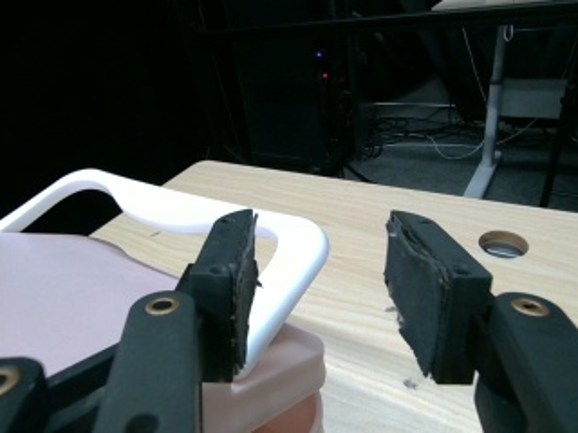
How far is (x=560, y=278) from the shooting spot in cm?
38.2

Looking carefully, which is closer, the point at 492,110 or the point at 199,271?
the point at 199,271

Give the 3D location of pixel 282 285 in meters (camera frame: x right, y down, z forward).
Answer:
(-0.002, 0.024, 0.137)

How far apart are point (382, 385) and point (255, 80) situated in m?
1.577

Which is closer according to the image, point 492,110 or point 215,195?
point 215,195

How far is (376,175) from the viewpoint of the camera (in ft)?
5.970

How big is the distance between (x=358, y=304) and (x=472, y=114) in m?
1.873

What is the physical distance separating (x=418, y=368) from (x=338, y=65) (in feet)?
5.549

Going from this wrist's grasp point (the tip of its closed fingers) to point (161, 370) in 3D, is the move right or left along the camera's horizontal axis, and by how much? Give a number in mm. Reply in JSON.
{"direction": "left", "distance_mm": 25}

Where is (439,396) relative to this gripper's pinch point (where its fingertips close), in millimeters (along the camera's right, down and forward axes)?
(111, 135, 196)

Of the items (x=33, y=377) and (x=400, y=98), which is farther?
(x=400, y=98)

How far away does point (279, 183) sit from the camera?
25.17 inches

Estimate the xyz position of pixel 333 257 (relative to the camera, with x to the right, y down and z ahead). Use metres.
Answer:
(0.053, 0.048, 0.469)

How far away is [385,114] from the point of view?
7.560ft

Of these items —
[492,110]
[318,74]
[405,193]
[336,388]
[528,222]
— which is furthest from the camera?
[318,74]

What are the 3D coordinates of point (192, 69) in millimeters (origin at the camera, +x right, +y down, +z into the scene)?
(-352, -537, 1424)

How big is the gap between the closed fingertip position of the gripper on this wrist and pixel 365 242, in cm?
37.7

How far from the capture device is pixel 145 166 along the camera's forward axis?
4.447 ft

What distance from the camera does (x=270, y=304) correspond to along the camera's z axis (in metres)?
0.128

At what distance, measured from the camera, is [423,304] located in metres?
0.082

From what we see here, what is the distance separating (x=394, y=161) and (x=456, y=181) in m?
0.325

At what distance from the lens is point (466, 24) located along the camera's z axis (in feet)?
3.392

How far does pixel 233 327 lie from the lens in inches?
2.84

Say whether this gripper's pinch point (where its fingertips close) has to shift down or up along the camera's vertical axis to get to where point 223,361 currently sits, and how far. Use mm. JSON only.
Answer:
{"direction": "down", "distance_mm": 21}

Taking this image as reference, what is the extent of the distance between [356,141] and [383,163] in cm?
17.4

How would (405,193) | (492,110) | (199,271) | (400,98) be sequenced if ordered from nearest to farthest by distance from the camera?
(199,271) → (405,193) → (492,110) → (400,98)

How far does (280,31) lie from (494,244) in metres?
1.052
